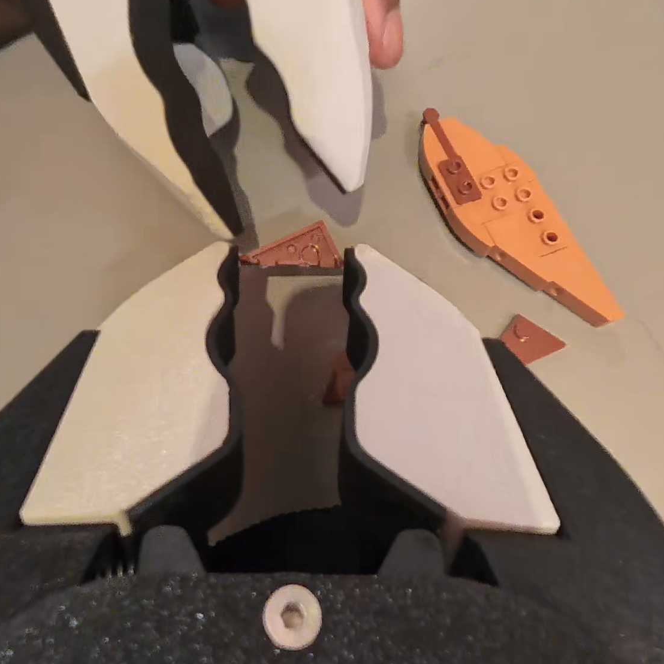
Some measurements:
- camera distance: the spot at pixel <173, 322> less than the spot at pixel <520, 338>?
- Yes.
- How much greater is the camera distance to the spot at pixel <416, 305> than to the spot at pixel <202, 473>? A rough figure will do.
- About 4 cm further away.
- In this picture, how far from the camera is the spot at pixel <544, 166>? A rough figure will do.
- The camera is 16 cm from the spot at pixel <544, 166>.
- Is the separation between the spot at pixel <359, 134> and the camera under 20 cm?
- Yes.
